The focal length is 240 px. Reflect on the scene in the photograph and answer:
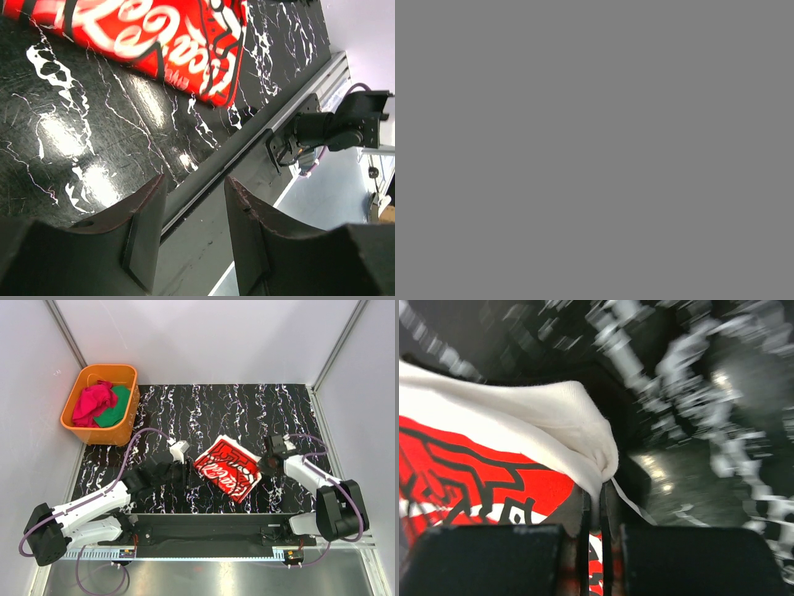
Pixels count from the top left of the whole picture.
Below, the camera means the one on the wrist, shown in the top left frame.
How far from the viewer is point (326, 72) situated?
22.00 inches

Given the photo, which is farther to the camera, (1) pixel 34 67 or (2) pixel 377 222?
(2) pixel 377 222

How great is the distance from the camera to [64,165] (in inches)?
8.94

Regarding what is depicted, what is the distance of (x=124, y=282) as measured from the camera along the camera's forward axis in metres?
0.07

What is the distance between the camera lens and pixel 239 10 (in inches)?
13.63

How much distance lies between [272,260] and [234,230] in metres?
0.06

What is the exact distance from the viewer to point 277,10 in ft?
1.41

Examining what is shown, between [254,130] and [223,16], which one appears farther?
[254,130]

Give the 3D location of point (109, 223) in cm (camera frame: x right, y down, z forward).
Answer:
(-2.7, 2.2, 7.3)

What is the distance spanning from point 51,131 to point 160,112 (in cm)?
11.7

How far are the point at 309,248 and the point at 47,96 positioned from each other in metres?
0.24

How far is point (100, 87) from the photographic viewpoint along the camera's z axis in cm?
24.6

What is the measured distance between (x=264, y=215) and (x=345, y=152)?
0.66 meters

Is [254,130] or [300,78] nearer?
[254,130]

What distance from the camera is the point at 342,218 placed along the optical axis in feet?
2.10

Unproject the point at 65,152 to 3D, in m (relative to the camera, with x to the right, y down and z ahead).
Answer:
(-0.126, 0.002, 0.227)

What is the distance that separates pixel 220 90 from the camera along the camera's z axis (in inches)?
13.00
